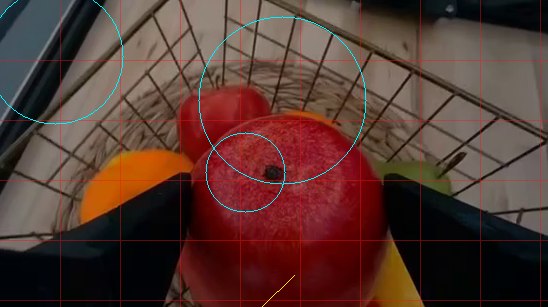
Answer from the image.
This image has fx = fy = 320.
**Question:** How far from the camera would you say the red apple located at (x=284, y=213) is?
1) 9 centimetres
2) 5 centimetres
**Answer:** 1

